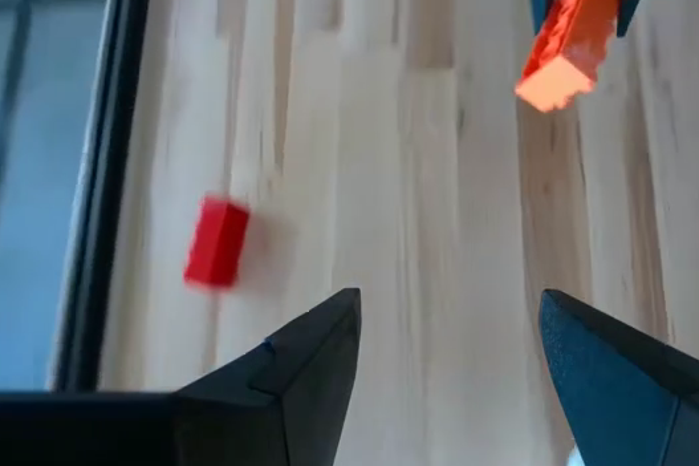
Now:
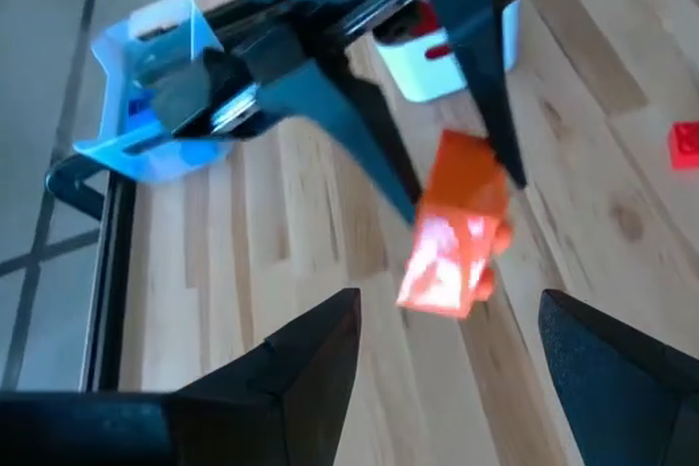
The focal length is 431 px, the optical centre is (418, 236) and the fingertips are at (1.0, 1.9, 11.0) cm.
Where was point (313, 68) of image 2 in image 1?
out of view
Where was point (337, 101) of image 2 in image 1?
out of view
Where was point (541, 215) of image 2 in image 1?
[645, 48]
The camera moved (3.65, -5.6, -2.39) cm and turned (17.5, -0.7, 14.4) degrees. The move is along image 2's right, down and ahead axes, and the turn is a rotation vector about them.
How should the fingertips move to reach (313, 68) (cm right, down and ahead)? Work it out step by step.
Match in image 1: out of view, so can't triangulate
Depth by eye ≈ 15.3 cm
Right of the camera = (x − centre x) × depth / focal length = (313 − 418) × 15.3 / 431 = -3.7 cm
Down from the camera = (y − centre y) × depth / focal length = (68 − 236) × 15.3 / 431 = -6.0 cm
Offset = (right, down, depth) − fingertips = (-3.7, -6.0, 15.3) − (1.0, 1.9, 11.0) = (-4.7, -7.9, 4.3) cm
Between the fingers? no
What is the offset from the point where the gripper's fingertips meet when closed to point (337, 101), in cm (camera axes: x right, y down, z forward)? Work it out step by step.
Match in image 1: out of view, so can't triangulate
Depth by eye ≈ 15.8 cm
Right of the camera = (x − centre x) × depth / focal length = (337 − 418) × 15.8 / 431 = -3.0 cm
Down from the camera = (y − centre y) × depth / focal length = (101 − 236) × 15.8 / 431 = -4.9 cm
Offset = (right, down, depth) − fingertips = (-3.0, -4.9, 15.8) − (1.0, 1.9, 11.0) = (-4.0, -6.8, 4.8) cm
Between the fingers? no
